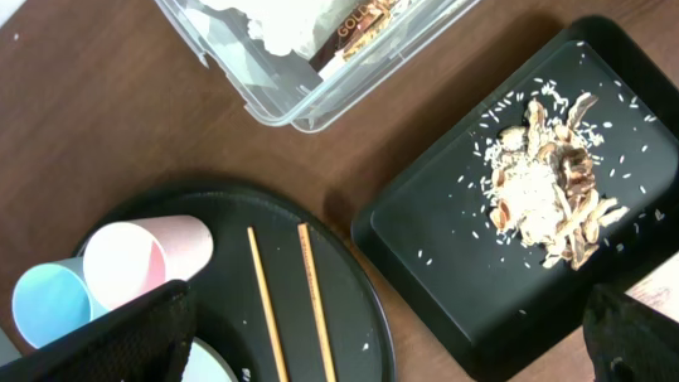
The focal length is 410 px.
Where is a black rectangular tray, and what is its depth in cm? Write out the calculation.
Pixel: (498, 305)
Endpoints: (471, 112), (625, 289)
Size in the image = √((625 − 471)² + (289 − 112)²) = 235 px
Real size ≈ 19.3 cm
Depth = focal length × real size ÷ size in the image = 410 × 19.3 ÷ 235 = 33.7 cm
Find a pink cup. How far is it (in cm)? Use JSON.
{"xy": [148, 251], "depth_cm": 34.7}
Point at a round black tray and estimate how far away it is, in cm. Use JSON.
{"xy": [234, 206], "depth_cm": 39.9}
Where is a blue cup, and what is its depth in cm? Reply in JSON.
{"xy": [56, 306], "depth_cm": 37.1}
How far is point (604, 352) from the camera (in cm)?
8.6
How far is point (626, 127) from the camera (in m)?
0.347
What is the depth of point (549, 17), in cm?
35.5
